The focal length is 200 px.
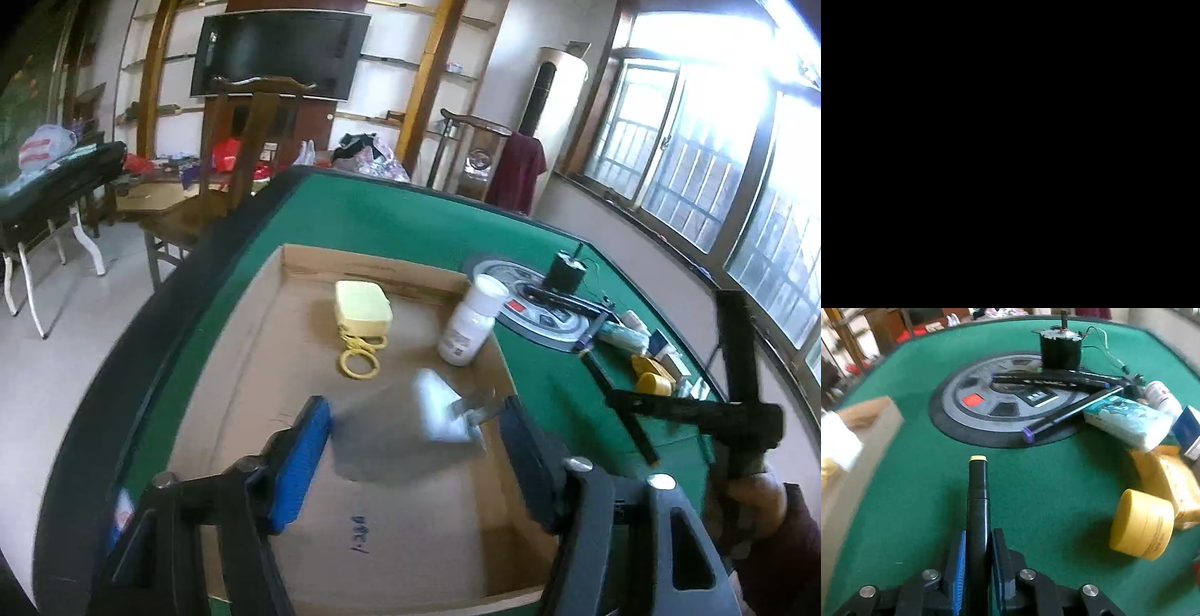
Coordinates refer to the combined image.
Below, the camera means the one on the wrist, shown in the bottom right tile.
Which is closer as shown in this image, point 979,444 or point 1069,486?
point 1069,486

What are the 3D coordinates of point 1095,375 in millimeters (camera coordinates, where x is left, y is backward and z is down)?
(-105, -217, -105)

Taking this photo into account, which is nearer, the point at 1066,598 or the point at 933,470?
the point at 1066,598

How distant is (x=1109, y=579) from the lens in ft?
0.340

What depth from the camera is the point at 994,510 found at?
144 mm

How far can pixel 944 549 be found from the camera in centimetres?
12.8

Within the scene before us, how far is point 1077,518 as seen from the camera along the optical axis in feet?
0.436

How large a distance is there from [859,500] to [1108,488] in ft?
0.741

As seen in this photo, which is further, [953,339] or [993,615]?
[953,339]

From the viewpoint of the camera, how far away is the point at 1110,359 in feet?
0.915

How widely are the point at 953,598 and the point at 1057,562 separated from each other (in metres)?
0.077

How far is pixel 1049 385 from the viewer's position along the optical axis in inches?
9.07

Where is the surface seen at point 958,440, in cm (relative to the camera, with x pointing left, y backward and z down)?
(4.9, -19.2, -2.1)

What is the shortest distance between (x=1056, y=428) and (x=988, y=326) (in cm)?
44.0

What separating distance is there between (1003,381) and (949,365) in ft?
0.465

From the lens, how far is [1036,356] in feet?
0.961

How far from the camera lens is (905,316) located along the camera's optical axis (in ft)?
2.520
